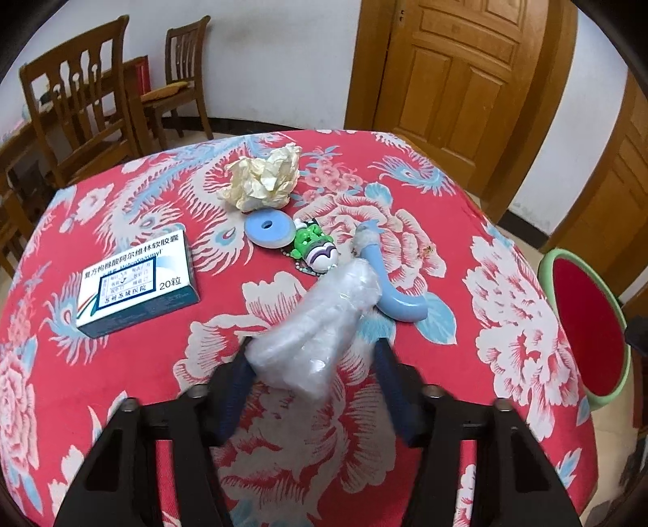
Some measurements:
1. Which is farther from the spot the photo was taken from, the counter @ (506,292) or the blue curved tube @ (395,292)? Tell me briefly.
The more distant is the counter.
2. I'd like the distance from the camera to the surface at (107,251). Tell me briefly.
It's roughly 6.2 inches from the lens.
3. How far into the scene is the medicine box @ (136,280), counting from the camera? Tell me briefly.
Depth: 4.8 inches.
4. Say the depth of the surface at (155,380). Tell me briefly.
Somewhere near 4.3 inches.
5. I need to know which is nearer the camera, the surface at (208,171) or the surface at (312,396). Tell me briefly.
The surface at (312,396) is closest.
